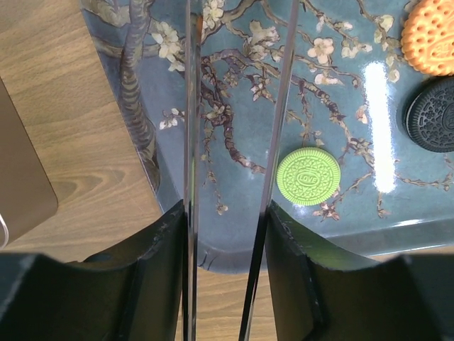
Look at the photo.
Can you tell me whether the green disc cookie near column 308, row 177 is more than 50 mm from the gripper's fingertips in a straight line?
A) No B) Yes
B) Yes
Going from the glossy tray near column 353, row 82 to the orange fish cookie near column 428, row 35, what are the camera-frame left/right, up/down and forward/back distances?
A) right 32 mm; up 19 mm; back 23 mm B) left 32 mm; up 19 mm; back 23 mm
A) right 32 mm; up 19 mm; back 23 mm
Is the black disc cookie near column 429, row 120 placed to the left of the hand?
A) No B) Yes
A) No
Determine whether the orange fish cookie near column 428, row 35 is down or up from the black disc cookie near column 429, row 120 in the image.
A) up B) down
A) up
